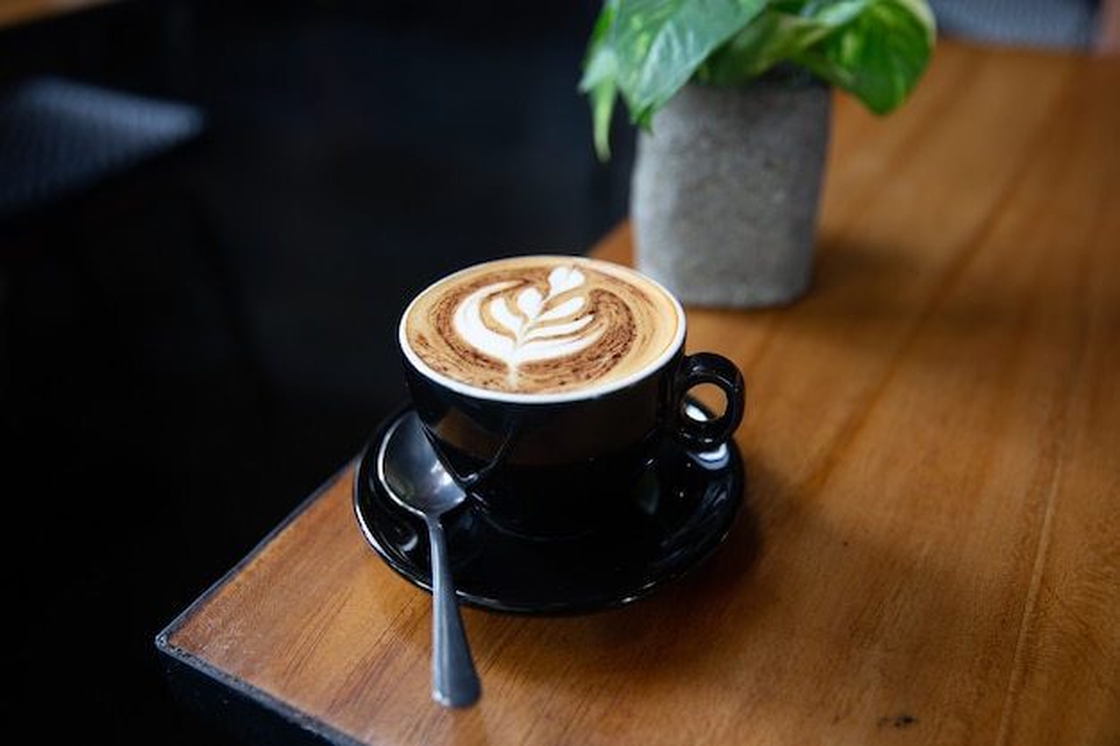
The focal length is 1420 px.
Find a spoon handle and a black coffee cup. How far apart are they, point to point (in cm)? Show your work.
Spoon handle: pixel (448, 632), depth ≈ 47.8 cm
Black coffee cup: pixel (569, 426), depth ≈ 49.0 cm
Offset across the image ≈ 8.0 cm
Depth offset = 49.0 - 47.8 = 1.2 cm
Total distance = √(offset across the image² + depth offset²) = √(8.0² + 1.2²) = 8.1 cm
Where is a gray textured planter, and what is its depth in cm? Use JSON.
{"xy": [732, 192], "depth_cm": 66.7}
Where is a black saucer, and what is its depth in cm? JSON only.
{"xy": [566, 566], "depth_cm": 51.4}
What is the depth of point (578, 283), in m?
0.556
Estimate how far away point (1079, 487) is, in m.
0.579
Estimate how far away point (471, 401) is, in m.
0.490
